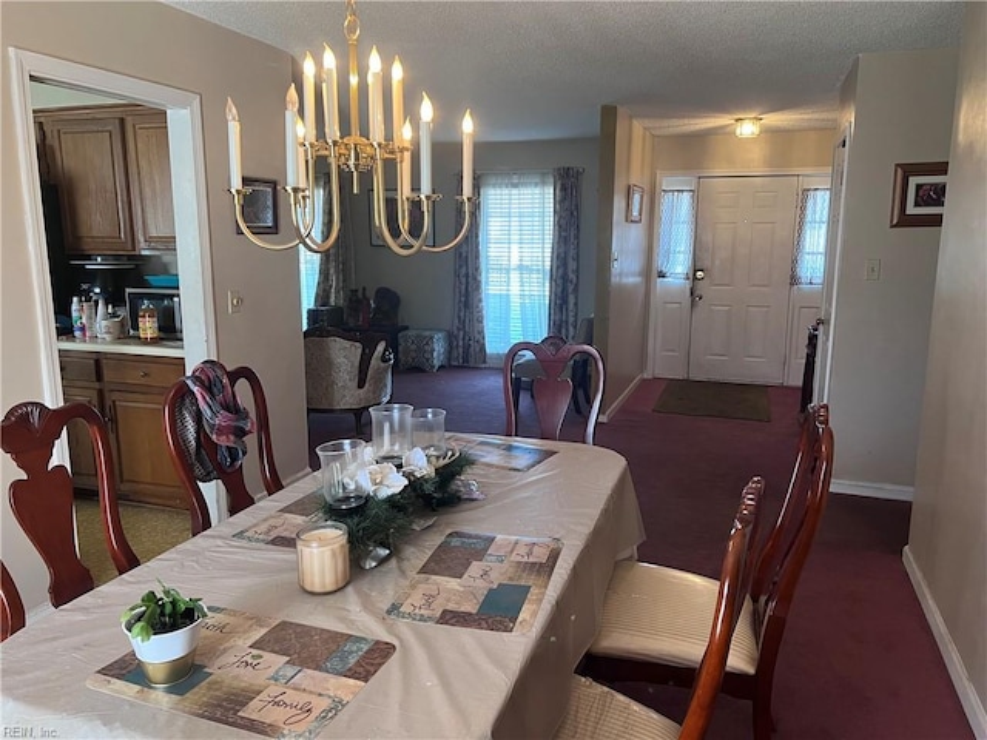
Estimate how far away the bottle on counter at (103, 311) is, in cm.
367.4
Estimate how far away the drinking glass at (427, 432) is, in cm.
198.4
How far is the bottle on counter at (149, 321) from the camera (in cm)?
362.5
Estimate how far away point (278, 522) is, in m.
1.71
